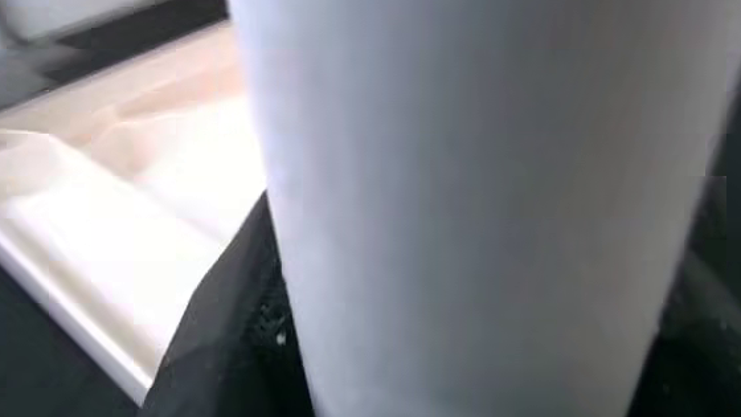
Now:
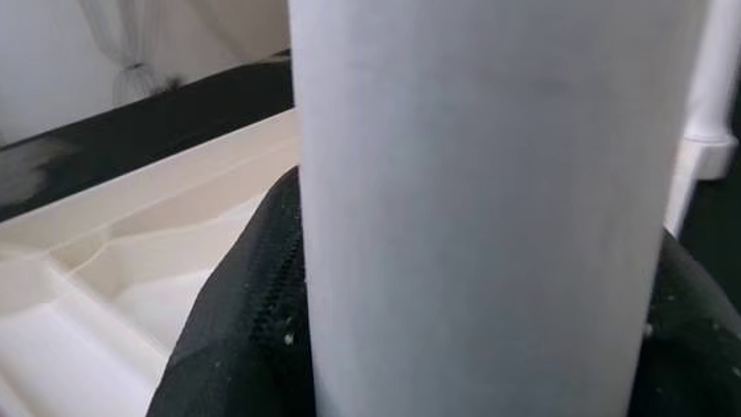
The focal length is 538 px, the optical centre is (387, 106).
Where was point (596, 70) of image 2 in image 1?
out of view
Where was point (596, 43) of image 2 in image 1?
out of view
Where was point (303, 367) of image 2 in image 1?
on the gripper
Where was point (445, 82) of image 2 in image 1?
out of view
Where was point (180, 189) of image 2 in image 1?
[190, 75]
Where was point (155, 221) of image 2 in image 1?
[161, 104]
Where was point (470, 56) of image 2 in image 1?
out of view
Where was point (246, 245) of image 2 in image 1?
on the gripper
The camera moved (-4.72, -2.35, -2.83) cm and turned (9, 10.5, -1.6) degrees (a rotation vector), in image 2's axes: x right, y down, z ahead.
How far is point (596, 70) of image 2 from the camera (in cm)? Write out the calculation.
In image 1: out of view, so can't triangulate
Depth by eye ≈ 4.7 cm
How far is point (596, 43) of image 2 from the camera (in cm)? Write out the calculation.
In image 1: out of view, so can't triangulate
Depth by eye ≈ 4.6 cm
